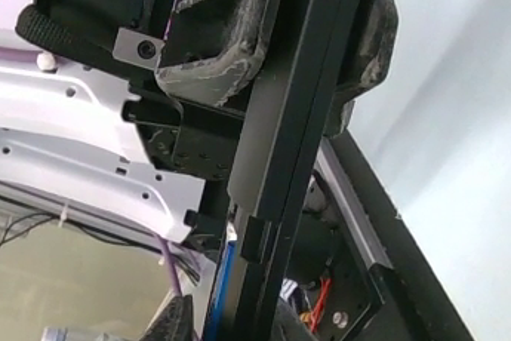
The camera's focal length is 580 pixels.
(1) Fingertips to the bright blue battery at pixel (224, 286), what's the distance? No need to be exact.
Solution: 3cm
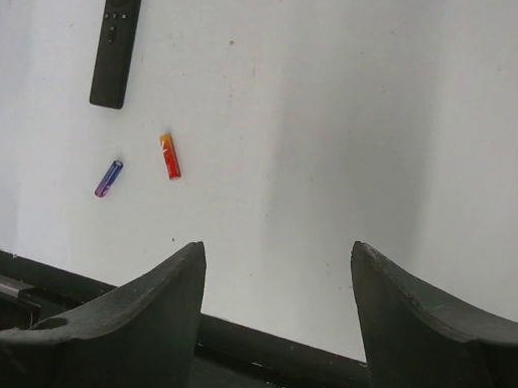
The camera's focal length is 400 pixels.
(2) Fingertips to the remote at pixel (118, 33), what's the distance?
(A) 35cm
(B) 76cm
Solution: A
